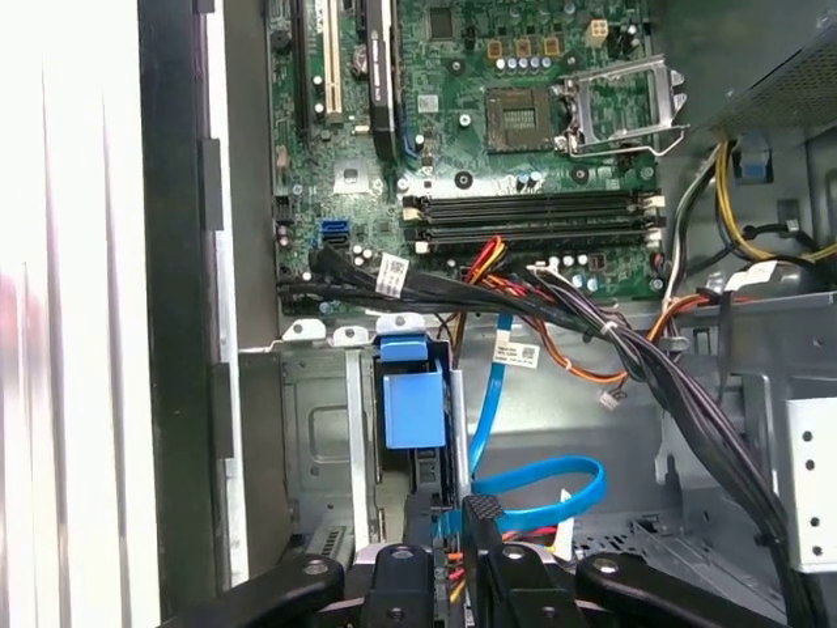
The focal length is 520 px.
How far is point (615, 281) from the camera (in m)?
0.329
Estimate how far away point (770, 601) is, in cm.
23.6
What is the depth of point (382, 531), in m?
0.188
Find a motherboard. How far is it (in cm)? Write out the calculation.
Position in the image: (442, 124)
Edges: (275, 149), (654, 149)
Size in pixels = 654 - 275 = 379 px
Physical size ~ 24.0 cm
Distance from the camera = focal length * physical size / size in pixels = 520 * 24.0 / 379 = 32.9 cm
